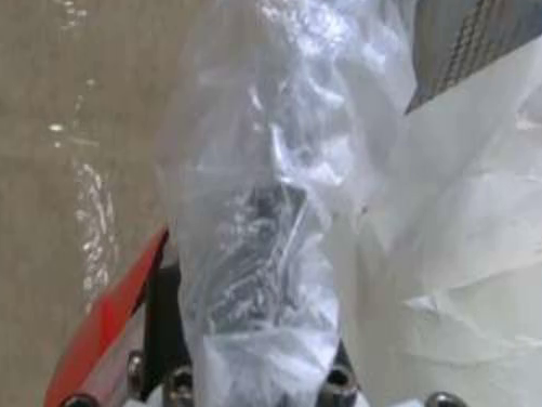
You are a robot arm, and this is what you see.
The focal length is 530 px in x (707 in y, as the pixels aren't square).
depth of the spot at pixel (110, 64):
25.0in.
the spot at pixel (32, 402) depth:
17.1in.
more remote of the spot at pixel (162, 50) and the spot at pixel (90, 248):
The spot at pixel (162, 50).
